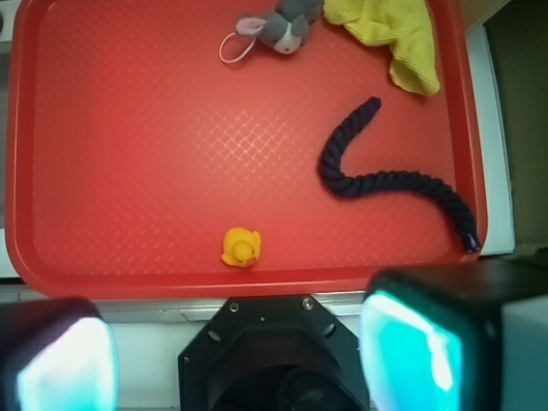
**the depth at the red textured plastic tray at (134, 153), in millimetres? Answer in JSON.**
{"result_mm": 286}

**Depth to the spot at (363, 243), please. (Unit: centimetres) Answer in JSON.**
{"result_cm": 30.2}

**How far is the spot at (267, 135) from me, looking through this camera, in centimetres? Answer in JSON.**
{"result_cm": 30.0}

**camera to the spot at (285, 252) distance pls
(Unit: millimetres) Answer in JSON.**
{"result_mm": 294}

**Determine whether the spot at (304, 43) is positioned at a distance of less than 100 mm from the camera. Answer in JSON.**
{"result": false}

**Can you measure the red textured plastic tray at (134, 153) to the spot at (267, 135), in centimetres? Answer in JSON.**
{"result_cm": 11.7}

